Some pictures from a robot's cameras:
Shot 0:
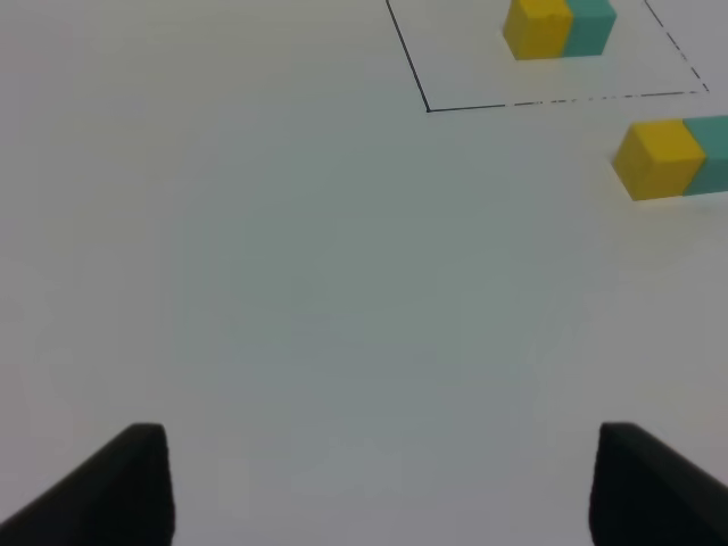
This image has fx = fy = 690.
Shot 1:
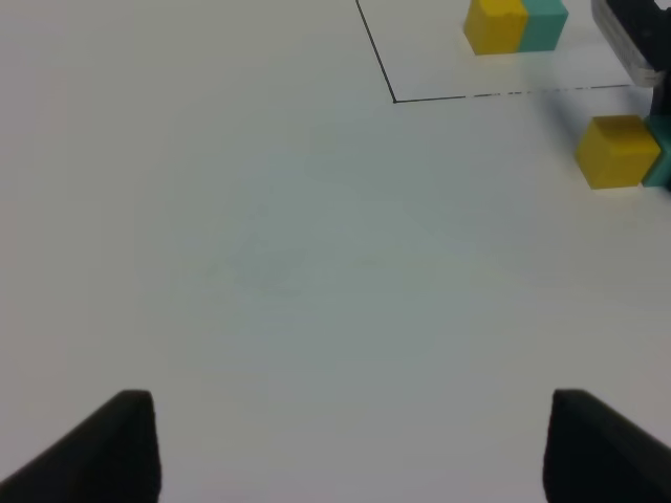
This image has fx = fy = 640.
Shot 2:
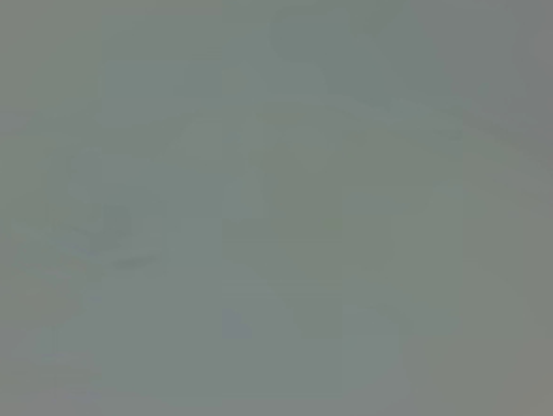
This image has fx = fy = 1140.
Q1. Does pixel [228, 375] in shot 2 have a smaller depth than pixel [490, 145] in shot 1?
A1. Yes.

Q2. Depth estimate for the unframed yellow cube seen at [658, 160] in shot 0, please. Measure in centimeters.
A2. 45.4 cm.

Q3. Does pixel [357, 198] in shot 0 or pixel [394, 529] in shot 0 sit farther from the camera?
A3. Pixel [357, 198] in shot 0.

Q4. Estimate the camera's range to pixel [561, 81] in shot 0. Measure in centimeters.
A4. 54.7 cm.

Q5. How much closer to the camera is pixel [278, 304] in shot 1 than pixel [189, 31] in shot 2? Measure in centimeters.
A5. 7.2 cm.

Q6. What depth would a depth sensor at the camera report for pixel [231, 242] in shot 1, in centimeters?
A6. 42.1 cm.

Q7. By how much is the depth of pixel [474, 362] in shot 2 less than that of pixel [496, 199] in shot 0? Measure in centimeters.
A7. 7.6 cm.

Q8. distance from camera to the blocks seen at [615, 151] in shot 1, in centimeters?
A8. 45.0 cm.

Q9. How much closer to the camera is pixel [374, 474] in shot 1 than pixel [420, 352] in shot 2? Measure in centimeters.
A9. 5.3 cm.

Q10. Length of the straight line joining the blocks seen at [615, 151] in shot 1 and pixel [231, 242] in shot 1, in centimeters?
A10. 27.4 cm.

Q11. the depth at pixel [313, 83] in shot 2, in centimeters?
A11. 45.6 cm.

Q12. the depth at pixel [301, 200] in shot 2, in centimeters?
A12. 42.1 cm.

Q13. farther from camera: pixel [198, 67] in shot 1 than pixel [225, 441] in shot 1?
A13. Yes.

